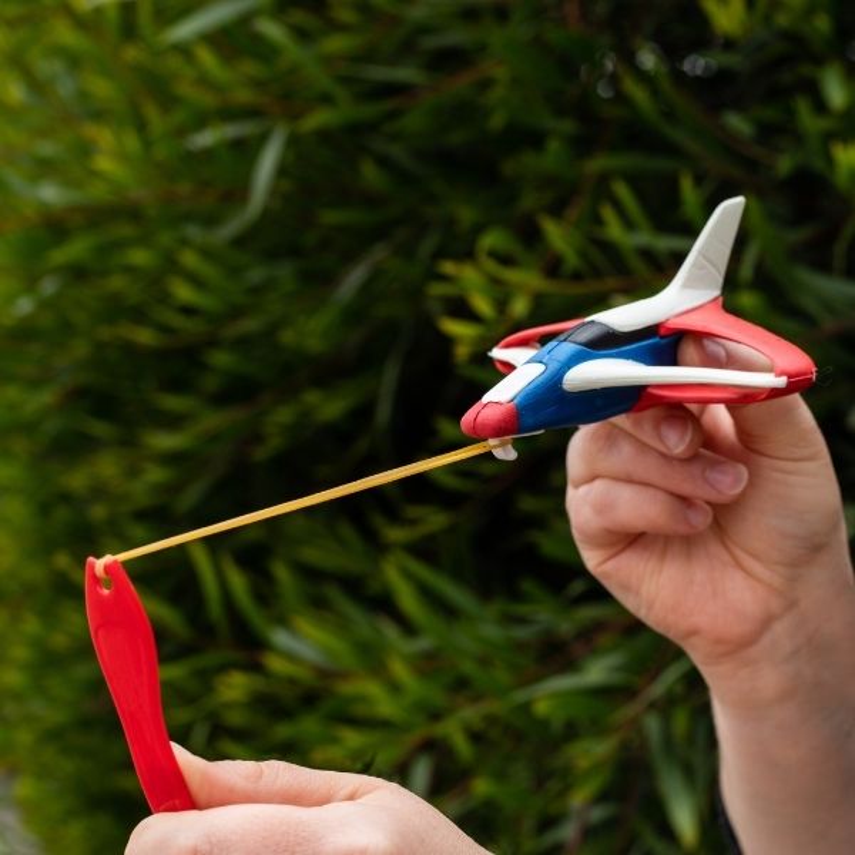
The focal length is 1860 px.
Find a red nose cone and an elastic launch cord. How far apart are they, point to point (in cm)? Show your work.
Red nose cone: pixel (490, 421), depth ≈ 55.0 cm
Elastic launch cord: pixel (311, 500), depth ≈ 52.5 cm
Difference across the image ≈ 5.6 cm
Depth difference = 55.0 - 52.5 = 2.5 cm
Straight-line distance = sqrt(difference across the image^2 + depth difference^2) = sqrt(5.6^2 + 2.5^2) = 6.1 cm
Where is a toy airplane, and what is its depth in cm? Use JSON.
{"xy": [634, 354], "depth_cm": 59.6}
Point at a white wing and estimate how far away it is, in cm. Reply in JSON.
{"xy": [661, 376], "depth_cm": 56.5}
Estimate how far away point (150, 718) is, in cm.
51.9
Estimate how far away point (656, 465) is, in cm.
67.0
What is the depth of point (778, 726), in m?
0.71
